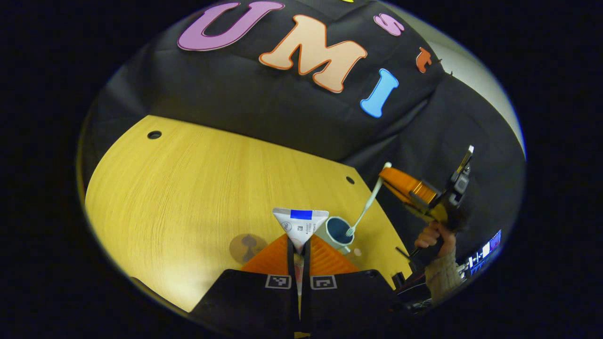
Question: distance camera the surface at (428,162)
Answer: 64.6 centimeters

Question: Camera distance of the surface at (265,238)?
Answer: 29.0 centimeters

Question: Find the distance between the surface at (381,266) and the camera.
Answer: 34.7 centimeters

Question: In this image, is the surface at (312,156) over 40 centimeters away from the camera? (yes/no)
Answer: Yes

